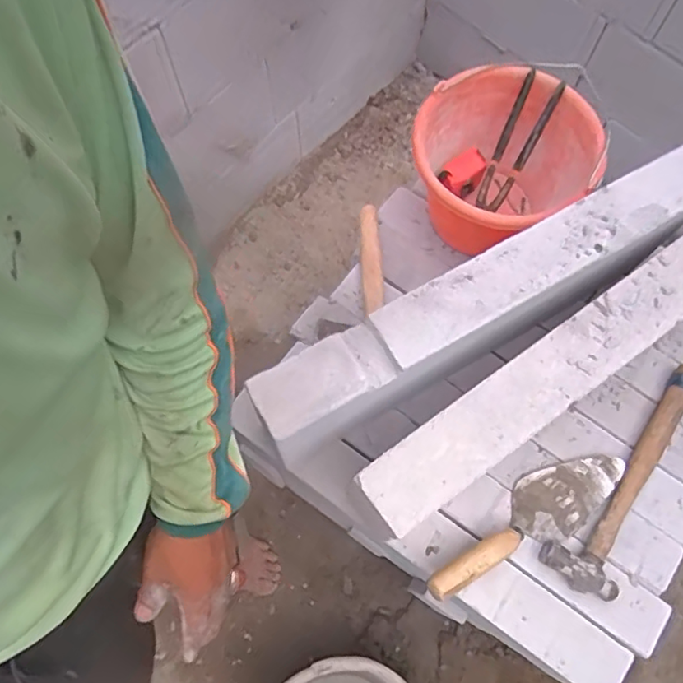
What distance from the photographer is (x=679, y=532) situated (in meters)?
0.704

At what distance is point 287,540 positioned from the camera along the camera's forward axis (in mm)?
1240

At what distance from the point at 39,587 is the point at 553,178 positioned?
2.532 feet

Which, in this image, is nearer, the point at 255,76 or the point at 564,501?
the point at 564,501

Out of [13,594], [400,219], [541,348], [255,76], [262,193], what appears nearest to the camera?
[13,594]

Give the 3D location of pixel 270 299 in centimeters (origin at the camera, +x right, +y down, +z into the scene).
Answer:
(-18.0, -10.2, 145.3)

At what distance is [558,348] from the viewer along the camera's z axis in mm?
578

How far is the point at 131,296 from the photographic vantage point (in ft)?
1.254

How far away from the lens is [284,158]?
1.463 m

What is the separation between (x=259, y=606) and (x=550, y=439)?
0.760m

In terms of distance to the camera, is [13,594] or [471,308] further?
[471,308]

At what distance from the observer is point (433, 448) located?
0.544 meters

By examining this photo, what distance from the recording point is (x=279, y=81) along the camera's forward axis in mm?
1298

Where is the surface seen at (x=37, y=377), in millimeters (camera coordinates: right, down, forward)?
(-137, 17, 258)

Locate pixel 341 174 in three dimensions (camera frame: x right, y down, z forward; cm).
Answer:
(0.2, -44.9, 156.7)

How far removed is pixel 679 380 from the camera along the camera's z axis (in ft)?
2.475

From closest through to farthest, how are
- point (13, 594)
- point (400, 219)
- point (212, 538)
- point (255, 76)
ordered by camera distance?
point (13, 594) → point (212, 538) → point (400, 219) → point (255, 76)

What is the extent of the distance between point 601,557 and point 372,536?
33.1 centimetres

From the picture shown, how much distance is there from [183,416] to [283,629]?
0.888 m

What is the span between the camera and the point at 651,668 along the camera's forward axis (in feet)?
3.758

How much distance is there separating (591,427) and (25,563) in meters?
0.671

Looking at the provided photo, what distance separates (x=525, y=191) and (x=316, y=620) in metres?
0.931

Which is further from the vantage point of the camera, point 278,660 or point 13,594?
point 278,660
